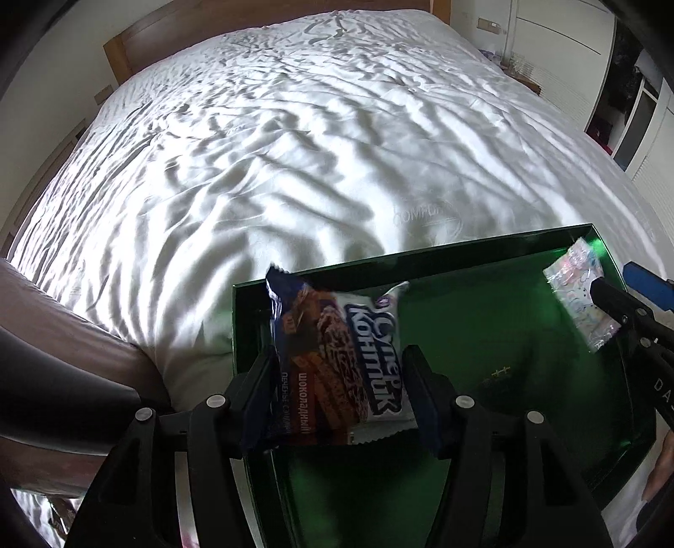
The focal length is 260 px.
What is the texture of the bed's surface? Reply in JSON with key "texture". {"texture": "wrinkled"}
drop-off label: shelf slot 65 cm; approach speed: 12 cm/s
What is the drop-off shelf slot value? 65 cm
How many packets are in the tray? Two packets
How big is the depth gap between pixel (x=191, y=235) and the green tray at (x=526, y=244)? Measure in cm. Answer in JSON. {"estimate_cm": 3.3}
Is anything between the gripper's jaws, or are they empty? The jaws have a snack packet between them.
